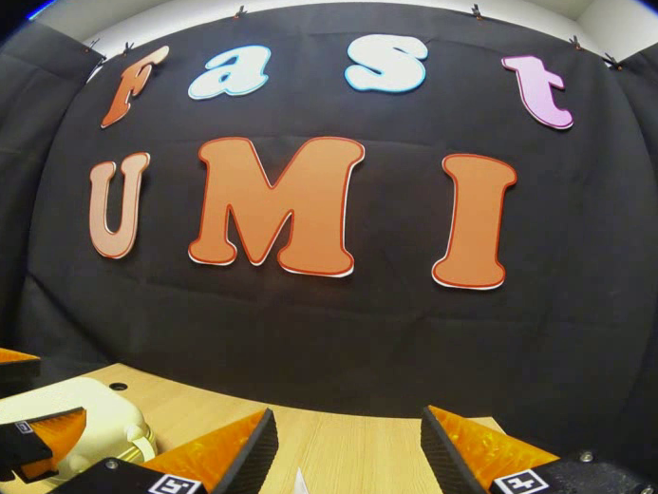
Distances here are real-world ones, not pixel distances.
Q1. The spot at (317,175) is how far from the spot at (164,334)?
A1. 0.556 metres

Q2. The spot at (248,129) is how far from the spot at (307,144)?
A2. 0.150 metres

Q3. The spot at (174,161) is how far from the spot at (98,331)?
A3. 0.584 metres

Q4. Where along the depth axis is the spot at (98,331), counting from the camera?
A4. 0.675 metres

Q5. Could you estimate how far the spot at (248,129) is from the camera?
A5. 0.624 metres

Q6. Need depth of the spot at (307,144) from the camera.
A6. 0.597 metres

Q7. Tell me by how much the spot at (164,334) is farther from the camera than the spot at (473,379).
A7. 0.094 metres

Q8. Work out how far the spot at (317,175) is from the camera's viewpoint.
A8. 0.589 metres

